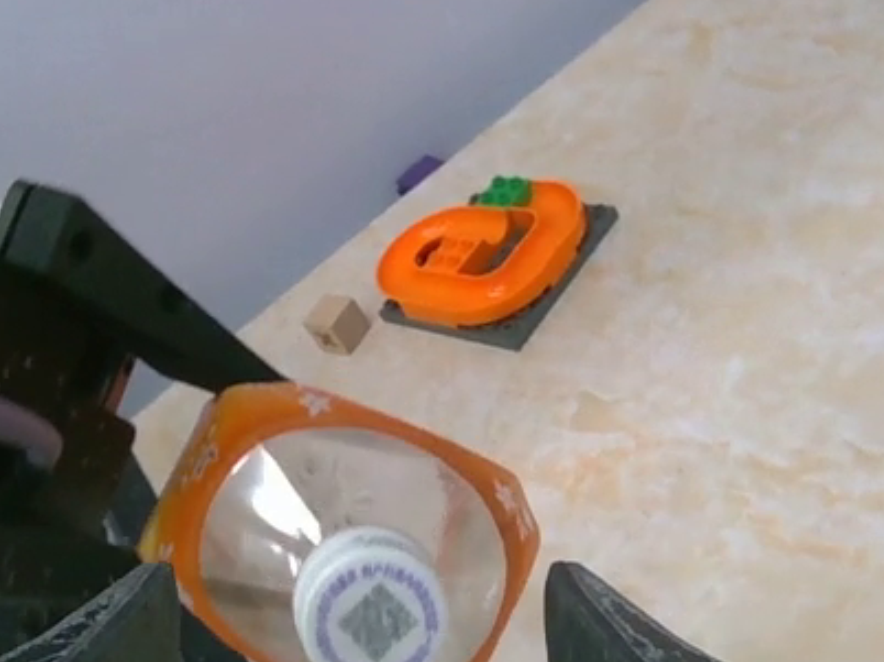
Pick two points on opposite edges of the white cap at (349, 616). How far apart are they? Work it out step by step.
Actual span ≈ 2.8 cm
Endpoints: (297, 630), (442, 593)
Span in the image = √((442 - 297)² + (630 - 593)²) = 150 px
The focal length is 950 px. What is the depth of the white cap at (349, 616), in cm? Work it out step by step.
Distance = focal length · actual span / span in the image = 950 · 2.8 / 150 = 17.7 cm
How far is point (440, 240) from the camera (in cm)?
67.8
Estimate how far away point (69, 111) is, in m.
0.701
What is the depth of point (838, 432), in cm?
46.4
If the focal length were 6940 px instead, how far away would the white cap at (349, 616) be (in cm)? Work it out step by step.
Distance = focal length · actual span / span in the image = 6940 · 2.8 / 150 = 129.5 cm
